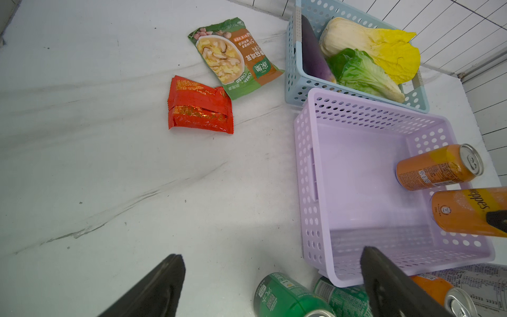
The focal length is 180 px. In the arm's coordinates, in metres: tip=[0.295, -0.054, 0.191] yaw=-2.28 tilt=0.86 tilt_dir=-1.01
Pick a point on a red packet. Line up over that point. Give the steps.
Red packet: at (199, 105)
Where the gripper would land: (219, 238)
Gap right in the image ≈ -0.047 m
Gap up in the image ≈ 0.179 m
Image right, in the arm's axes = (cos(yaw), sin(yaw)) = (cos(-2.28), sin(-2.28)) = (-0.651, -0.759)
Image up, in the arm's axes = (-sin(yaw), cos(yaw)) = (0.759, -0.651)
Move = gap right * image right + gap up * image up = -0.047 * (-0.651, -0.759) + 0.179 * (0.759, -0.651) = (0.166, -0.081) m
New position = tip + move = (0.295, -0.054) + (0.166, -0.081) = (0.461, -0.135) m
Distance to move = sqrt(0.166^2 + (-0.081)^2) = 0.185 m
Lined up to begin with (within 0.02 m)? 0.185 >= 0.02, so no
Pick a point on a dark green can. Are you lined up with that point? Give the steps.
Dark green can: at (282, 298)
Where the gripper would land: (219, 238)
Gap right in the image ≈ 0.061 m
Gap up in the image ≈ -0.052 m
Image right, in the arm's axes = (cos(yaw), sin(yaw)) = (cos(-2.28), sin(-2.28)) = (-0.651, -0.759)
Image up, in the arm's axes = (-sin(yaw), cos(yaw)) = (0.759, -0.651)
Move = gap right * image right + gap up * image up = 0.061 * (-0.651, -0.759) + (-0.052) * (0.759, -0.651) = (-0.079, -0.012) m
New position = tip + move = (0.295, -0.054) + (-0.079, -0.012) = (0.216, -0.066) m
Distance to move = sqrt((-0.079)^2 + (-0.012)^2) = 0.080 m
Lined up (within 0.02 m)? 0.080 >= 0.02, so no
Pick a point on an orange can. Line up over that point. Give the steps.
Orange can: at (451, 164)
Where the gripper would land: (219, 238)
Gap right in the image ≈ 0.352 m
Gap up in the image ≈ 0.104 m
Image right, in the arm's axes = (cos(yaw), sin(yaw)) = (cos(-2.28), sin(-2.28)) = (-0.651, -0.759)
Image up, in the arm's axes = (-sin(yaw), cos(yaw)) = (0.759, -0.651)
Move = gap right * image right + gap up * image up = 0.352 * (-0.651, -0.759) + 0.104 * (0.759, -0.651) = (-0.150, -0.335) m
New position = tip + move = (0.295, -0.054) + (-0.150, -0.335) = (0.145, -0.389) m
Distance to move = sqrt((-0.150)^2 + (-0.335)^2) = 0.367 m
Lined up to begin with (within 0.02 m)? 0.367 >= 0.02, so no
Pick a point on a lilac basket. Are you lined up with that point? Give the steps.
Lilac basket: at (354, 134)
Where the gripper would land: (219, 238)
Gap right in the image ≈ 0.271 m
Gap up in the image ≈ 0.189 m
Image right, in the arm's axes = (cos(yaw), sin(yaw)) = (cos(-2.28), sin(-2.28)) = (-0.651, -0.759)
Image up, in the arm's axes = (-sin(yaw), cos(yaw)) = (0.759, -0.651)
Move = gap right * image right + gap up * image up = 0.271 * (-0.651, -0.759) + 0.189 * (0.759, -0.651) = (-0.033, -0.329) m
New position = tip + move = (0.295, -0.054) + (-0.033, -0.329) = (0.262, -0.383) m
Distance to move = sqrt((-0.033)^2 + (-0.329)^2) = 0.331 m
Lined up (within 0.02 m)? 0.331 >= 0.02, so no
